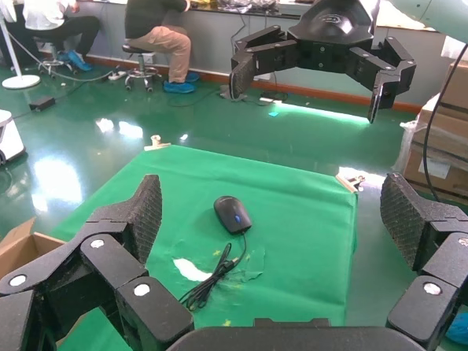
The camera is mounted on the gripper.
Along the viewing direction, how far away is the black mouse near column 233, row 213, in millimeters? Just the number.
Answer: 732
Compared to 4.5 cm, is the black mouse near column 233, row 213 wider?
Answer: yes
